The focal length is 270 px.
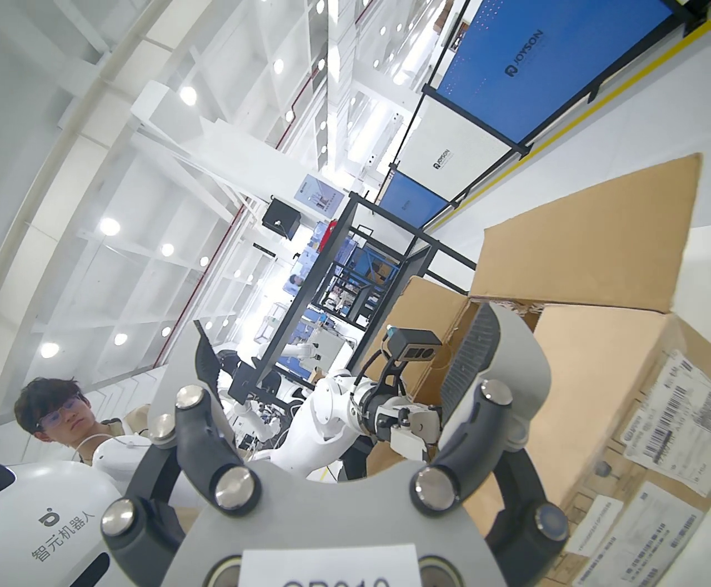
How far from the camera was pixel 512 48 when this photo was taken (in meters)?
1.764

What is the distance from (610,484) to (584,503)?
0.024m

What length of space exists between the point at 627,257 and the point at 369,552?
28.5 cm

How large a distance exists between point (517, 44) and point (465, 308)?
7.851 ft

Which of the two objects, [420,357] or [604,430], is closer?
[604,430]

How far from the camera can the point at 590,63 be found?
1567 mm

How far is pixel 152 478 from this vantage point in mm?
67

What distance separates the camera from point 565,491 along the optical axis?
6.88 inches

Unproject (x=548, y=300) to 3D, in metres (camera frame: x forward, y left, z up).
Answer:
(0.285, -0.219, -0.010)

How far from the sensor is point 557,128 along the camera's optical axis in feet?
6.805

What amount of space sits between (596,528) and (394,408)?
203 millimetres

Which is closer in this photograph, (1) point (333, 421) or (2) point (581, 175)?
(1) point (333, 421)

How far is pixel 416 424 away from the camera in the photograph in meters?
0.306

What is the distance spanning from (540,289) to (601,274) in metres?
0.076

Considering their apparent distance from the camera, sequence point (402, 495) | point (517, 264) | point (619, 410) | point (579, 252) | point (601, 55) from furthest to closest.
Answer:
point (601, 55) > point (517, 264) > point (579, 252) > point (619, 410) > point (402, 495)

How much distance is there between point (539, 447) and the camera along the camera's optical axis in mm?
213

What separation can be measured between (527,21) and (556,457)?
256.6cm

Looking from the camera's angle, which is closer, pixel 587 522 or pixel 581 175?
pixel 587 522

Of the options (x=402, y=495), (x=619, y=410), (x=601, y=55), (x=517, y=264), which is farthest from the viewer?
(x=601, y=55)

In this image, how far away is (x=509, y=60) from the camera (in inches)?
72.88

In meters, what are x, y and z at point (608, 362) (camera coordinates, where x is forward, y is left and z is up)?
(0.193, -0.199, -0.054)

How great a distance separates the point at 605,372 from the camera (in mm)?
191

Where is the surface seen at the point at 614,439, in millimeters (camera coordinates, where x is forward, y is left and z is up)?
(172, -186, -103)
